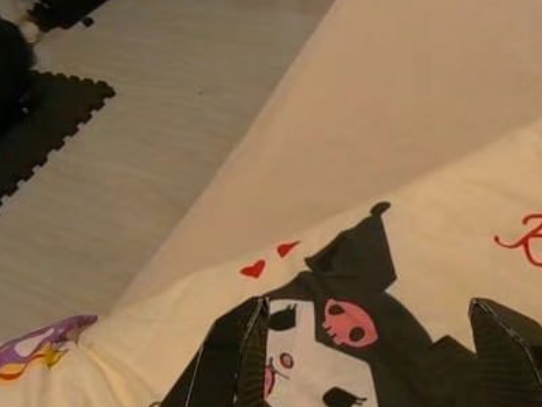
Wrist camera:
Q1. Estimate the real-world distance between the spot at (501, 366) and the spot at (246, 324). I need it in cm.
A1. 4.6 cm

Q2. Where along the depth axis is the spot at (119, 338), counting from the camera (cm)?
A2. 34.2 cm

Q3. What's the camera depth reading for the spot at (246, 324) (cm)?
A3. 9.8 cm

